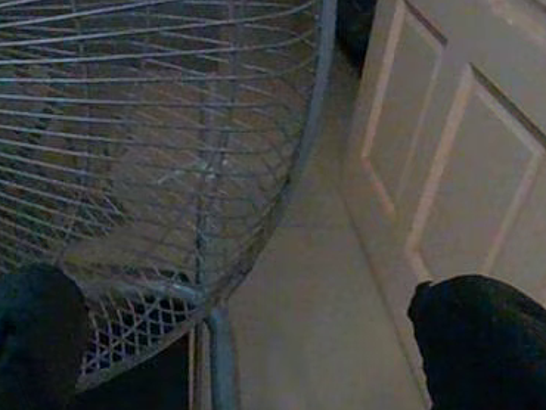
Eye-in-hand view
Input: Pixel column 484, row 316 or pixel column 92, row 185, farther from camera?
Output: Pixel column 92, row 185.
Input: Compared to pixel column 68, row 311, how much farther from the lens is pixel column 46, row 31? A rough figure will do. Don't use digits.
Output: One hundred twenty millimetres.
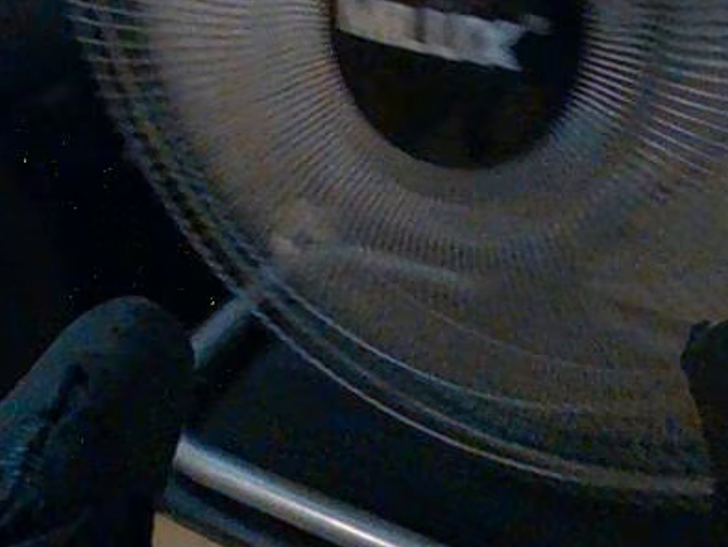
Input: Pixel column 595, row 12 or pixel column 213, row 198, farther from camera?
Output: Pixel column 213, row 198.
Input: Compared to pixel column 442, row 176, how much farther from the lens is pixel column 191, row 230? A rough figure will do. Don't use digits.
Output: One hundred forty-six millimetres.
